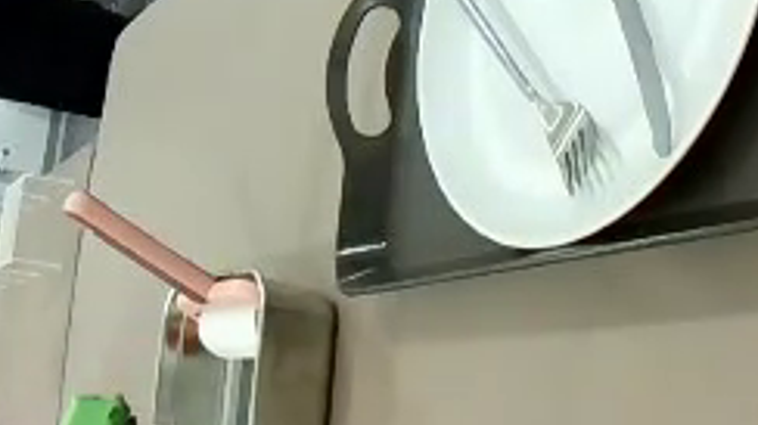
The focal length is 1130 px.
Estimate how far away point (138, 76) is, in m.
1.196
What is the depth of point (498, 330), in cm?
54.8
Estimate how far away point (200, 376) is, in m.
0.792
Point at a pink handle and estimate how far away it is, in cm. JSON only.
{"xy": [82, 203], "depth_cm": 67.9}
